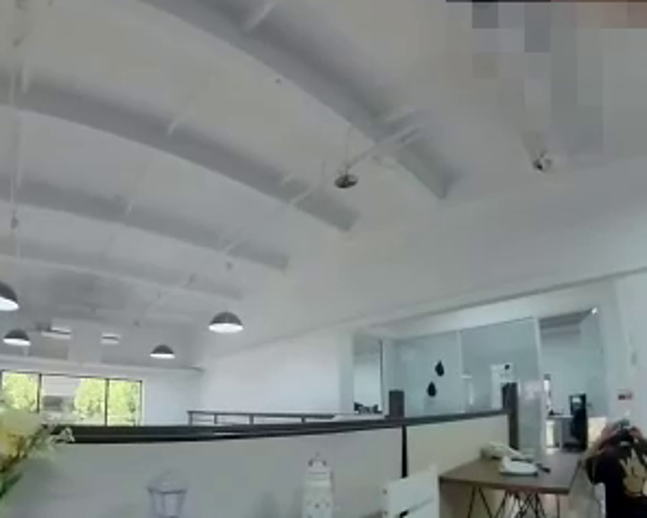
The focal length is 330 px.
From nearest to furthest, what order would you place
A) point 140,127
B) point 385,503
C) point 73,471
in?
1. point 73,471
2. point 385,503
3. point 140,127

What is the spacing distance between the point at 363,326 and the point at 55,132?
442.8cm

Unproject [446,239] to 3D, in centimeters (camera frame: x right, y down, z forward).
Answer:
(151.8, -28.2, 416.4)

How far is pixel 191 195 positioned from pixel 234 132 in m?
1.166

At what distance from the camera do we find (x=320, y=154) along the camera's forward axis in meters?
3.741

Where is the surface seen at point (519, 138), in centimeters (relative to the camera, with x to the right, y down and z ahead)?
(181.6, -119.7, 304.0)

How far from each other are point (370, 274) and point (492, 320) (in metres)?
2.090

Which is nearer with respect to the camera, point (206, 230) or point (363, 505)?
point (363, 505)

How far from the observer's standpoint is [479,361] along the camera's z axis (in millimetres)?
4835

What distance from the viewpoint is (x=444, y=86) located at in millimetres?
2898

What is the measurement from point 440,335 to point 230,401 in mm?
3901

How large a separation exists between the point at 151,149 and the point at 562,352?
6.086 metres

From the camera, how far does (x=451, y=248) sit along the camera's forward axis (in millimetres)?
4082

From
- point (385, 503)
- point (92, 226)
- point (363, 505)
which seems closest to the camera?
point (385, 503)

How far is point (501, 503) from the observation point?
53.10 inches

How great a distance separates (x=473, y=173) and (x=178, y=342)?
5.392 metres

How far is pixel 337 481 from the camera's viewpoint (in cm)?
86.8

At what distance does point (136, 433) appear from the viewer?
0.538 metres

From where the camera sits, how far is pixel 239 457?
2.204ft

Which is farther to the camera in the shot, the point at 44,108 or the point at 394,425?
the point at 44,108

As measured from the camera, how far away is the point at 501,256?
3644 mm

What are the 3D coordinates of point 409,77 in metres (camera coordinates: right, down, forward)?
(0.745, -1.563, 2.841)
